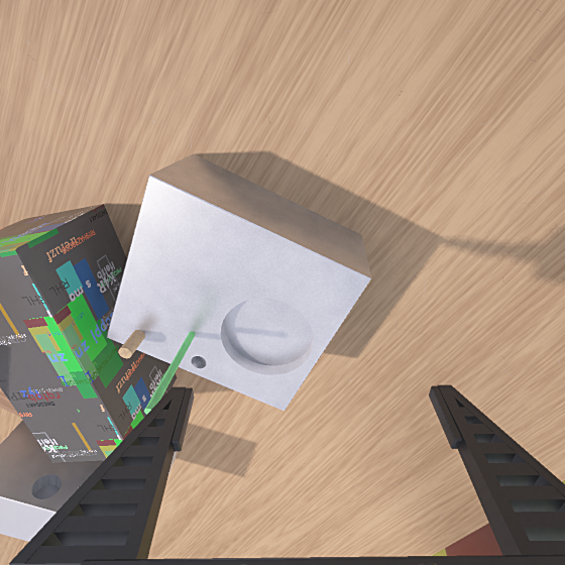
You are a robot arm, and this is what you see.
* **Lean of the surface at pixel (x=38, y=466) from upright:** 0 degrees
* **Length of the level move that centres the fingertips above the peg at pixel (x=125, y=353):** 4 inches
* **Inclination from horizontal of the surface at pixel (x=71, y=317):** 90 degrees
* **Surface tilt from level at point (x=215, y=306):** 0 degrees
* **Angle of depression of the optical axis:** 62 degrees
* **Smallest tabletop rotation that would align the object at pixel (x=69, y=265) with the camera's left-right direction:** 78 degrees
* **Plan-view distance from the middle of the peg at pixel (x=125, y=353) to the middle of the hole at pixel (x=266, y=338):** 3 inches
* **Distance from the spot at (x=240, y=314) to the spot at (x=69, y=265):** 4 inches
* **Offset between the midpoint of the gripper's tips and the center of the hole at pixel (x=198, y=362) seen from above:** 4 inches
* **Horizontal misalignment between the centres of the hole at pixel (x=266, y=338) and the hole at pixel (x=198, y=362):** 2 inches
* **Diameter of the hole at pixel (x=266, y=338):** 2 inches
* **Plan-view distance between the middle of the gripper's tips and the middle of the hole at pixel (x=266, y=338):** 2 inches
